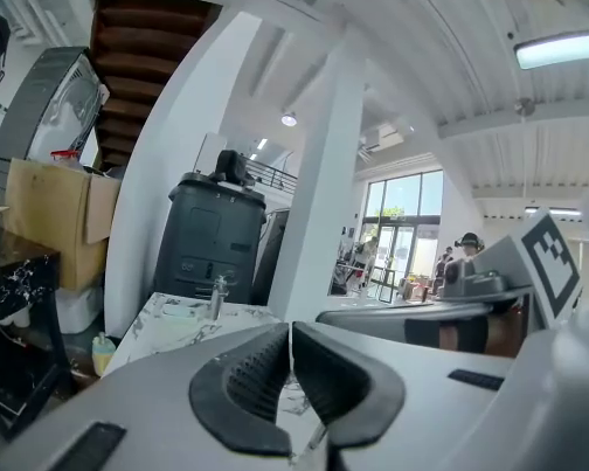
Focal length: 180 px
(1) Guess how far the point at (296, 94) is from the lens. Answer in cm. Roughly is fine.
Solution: 437
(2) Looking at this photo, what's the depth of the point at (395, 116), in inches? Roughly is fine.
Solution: 166
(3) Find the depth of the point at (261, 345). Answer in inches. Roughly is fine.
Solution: 3
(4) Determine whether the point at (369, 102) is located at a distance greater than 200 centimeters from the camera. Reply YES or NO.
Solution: YES
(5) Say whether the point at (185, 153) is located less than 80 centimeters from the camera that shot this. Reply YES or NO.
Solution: NO
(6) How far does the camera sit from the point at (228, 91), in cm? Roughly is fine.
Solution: 218
